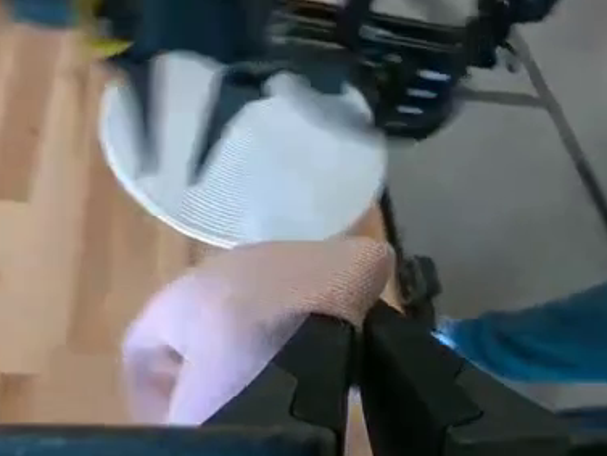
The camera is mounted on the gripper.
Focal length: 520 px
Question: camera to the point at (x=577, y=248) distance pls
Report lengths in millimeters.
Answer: About 1787 millimeters

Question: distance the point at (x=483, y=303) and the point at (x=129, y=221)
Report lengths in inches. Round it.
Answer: About 50 inches

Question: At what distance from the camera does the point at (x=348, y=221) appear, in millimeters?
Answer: About 644 millimeters

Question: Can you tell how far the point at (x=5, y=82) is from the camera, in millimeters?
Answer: About 611 millimeters

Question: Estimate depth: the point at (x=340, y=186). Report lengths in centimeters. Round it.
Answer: About 67 centimeters

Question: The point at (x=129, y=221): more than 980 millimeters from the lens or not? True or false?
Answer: False

